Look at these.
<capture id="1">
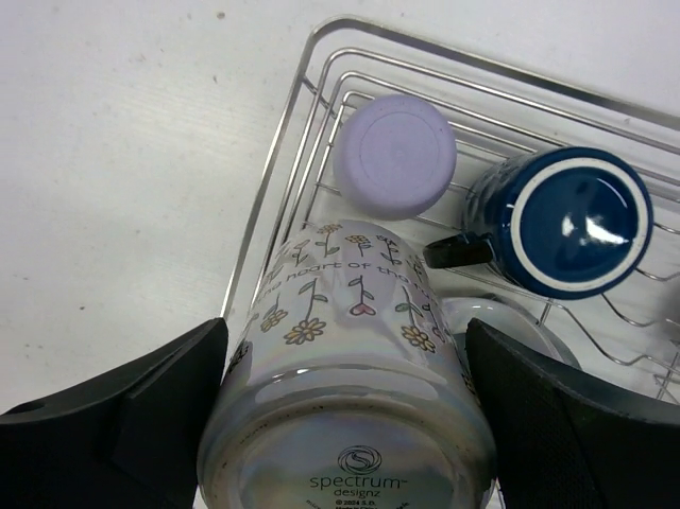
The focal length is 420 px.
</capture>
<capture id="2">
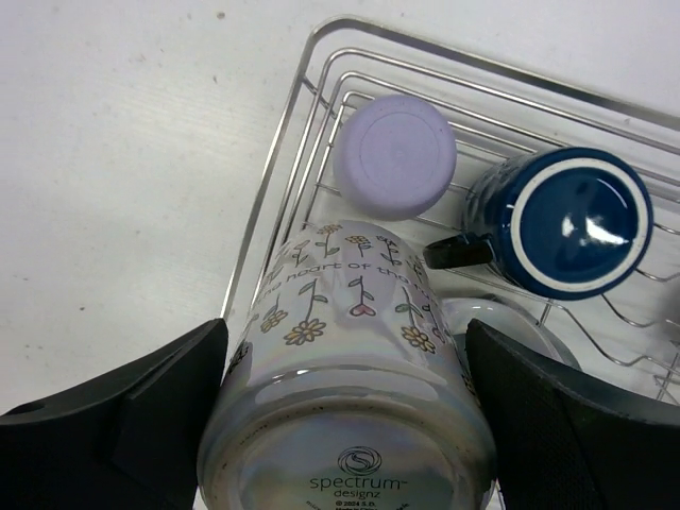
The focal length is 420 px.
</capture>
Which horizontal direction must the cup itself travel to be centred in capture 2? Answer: left
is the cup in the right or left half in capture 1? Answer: right
